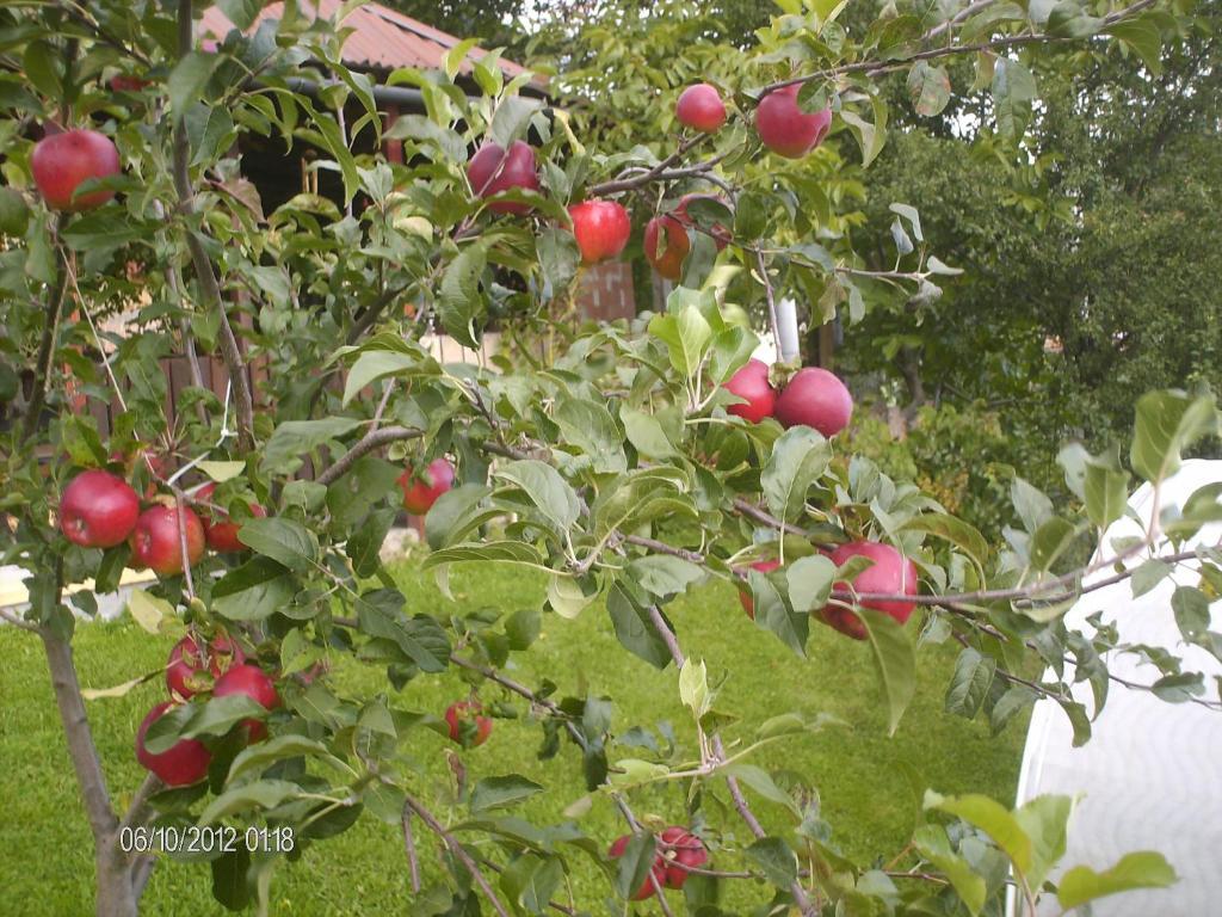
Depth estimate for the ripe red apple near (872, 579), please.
111.5 centimeters.

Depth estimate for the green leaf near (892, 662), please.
101.8 centimeters.

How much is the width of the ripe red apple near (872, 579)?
7.0 centimeters.

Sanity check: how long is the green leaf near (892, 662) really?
7.8 centimeters.

